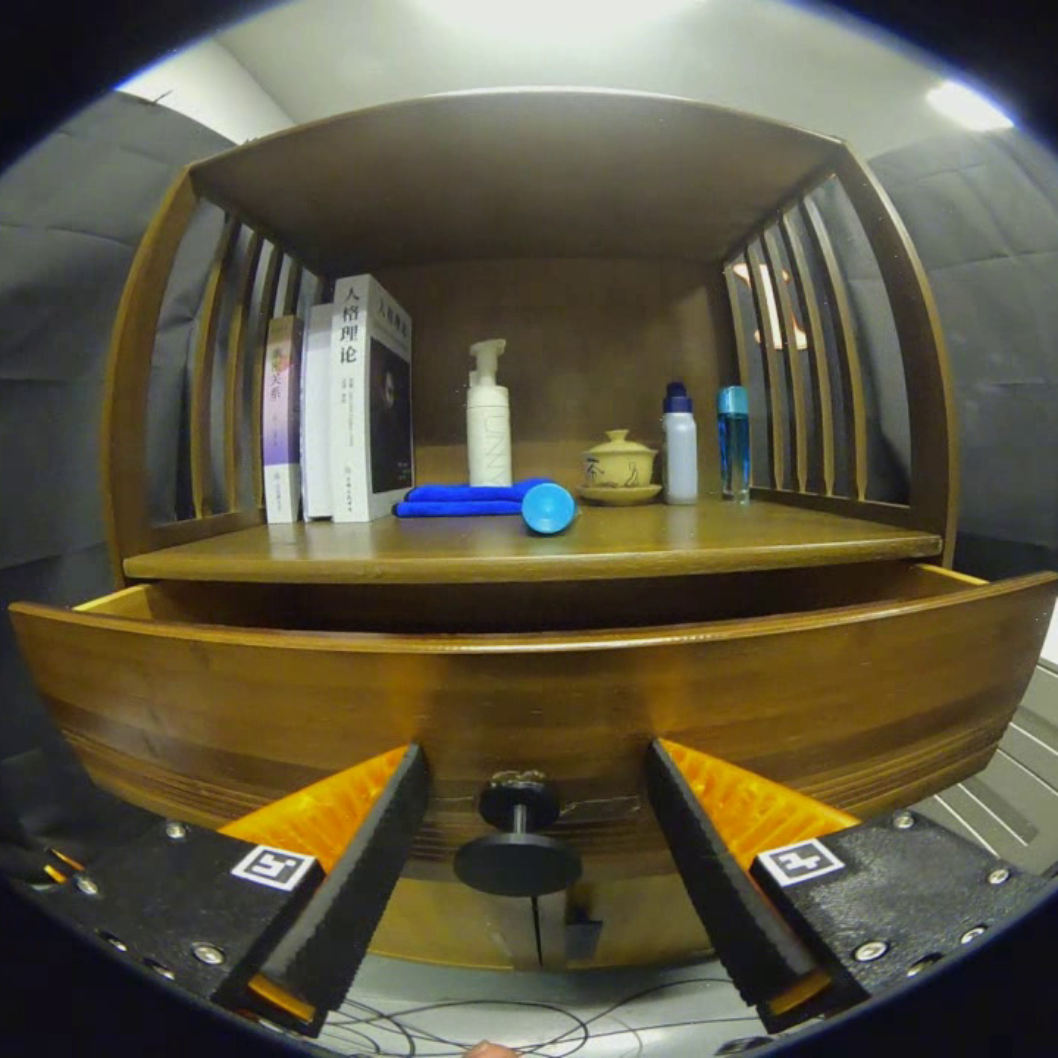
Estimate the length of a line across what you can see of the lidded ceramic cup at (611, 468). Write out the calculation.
Actual size ≈ 7.3 cm
Edges: (582, 468), (656, 468)
Size in pixels = 656 - 582 = 74 px
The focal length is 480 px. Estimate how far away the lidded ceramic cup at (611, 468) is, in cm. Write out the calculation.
Depth = focal length * actual size / size in pixels = 480 * 7.3 / 74 = 47.4 cm
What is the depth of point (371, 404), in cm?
40.8
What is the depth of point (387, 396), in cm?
45.1
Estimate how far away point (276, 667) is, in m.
0.141
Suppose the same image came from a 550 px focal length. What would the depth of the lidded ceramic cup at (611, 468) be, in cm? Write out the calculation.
Depth = focal length * actual size / size in pixels = 550 * 7.3 / 74 = 54.3 cm
